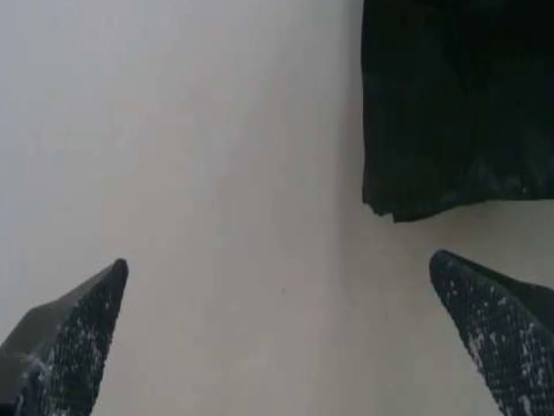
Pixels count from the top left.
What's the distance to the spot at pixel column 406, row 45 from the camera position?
41 centimetres

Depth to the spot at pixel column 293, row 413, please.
54 centimetres

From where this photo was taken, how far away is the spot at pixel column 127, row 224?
50 centimetres

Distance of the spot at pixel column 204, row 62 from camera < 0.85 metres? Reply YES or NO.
YES

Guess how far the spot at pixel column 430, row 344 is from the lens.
53 centimetres

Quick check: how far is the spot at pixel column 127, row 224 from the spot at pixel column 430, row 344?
43 centimetres

